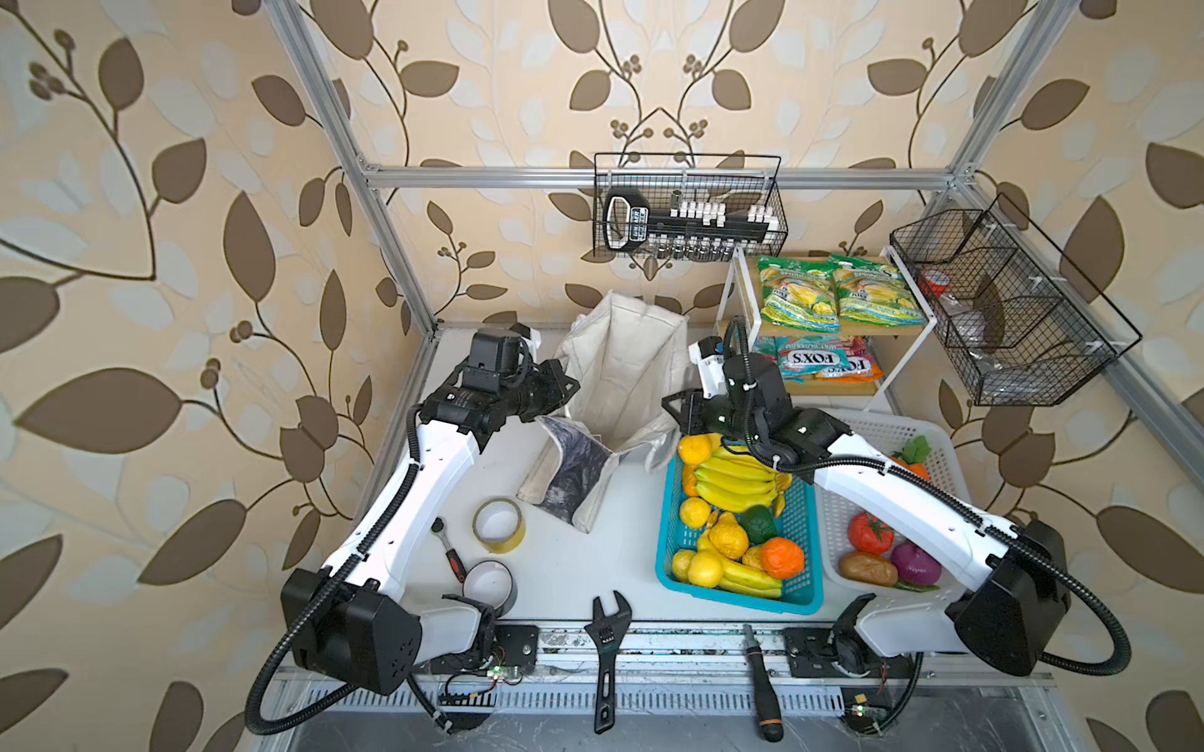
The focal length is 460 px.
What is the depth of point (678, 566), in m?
0.800
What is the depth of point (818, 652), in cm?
74.8
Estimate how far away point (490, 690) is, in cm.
73.1
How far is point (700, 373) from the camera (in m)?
0.692
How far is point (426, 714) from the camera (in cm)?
69.8
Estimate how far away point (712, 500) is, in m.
0.874
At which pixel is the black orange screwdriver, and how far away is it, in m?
(769, 709), 0.687 m
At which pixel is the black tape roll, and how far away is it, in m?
(498, 613), 0.795 m
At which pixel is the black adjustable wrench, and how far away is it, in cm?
(604, 628), 76.8 cm
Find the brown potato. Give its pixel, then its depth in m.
(863, 566), 0.787 m
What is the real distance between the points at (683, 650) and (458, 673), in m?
0.363
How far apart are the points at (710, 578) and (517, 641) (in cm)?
33.6
